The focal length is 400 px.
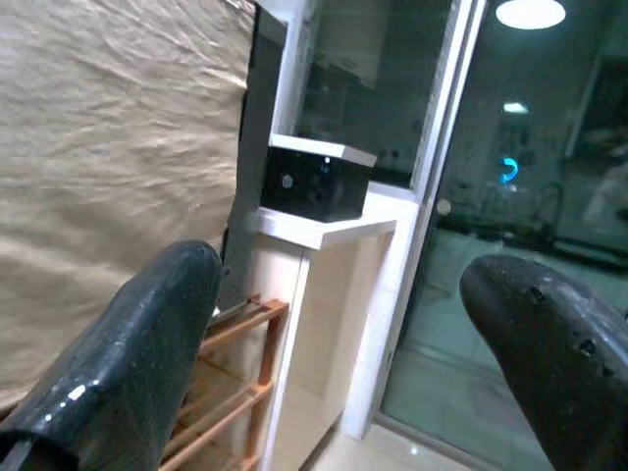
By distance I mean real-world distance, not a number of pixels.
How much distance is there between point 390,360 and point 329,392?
0.990ft

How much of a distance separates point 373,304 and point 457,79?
69.7 centimetres

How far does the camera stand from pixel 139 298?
67 millimetres

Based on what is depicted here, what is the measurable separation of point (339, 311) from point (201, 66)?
0.660 metres

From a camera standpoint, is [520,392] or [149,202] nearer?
[520,392]

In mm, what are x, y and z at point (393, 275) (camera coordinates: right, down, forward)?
(235, 126, 1152)

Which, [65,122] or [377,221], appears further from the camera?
[377,221]

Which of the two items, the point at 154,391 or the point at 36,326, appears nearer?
the point at 154,391

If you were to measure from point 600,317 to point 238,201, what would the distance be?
0.533 m

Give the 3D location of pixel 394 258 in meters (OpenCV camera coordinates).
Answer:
(0.237, 0.077, 1.148)

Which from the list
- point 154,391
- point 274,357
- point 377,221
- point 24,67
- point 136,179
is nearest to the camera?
point 154,391

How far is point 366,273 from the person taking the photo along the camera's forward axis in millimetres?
1059

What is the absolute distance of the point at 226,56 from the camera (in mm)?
475

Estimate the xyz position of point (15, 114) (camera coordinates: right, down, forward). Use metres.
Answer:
(-0.228, -0.090, 0.298)

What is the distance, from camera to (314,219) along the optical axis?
82.6 cm

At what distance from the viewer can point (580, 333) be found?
0.064 metres

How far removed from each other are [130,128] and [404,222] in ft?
2.875

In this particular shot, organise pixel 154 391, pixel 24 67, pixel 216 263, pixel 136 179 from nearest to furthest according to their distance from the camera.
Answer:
pixel 154 391, pixel 216 263, pixel 24 67, pixel 136 179

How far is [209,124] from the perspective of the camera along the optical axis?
18.72 inches

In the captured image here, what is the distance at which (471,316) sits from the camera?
97mm

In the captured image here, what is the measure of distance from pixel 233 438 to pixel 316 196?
509 mm

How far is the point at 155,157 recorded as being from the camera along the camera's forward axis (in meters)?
0.414

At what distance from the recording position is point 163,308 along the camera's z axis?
0.068 metres
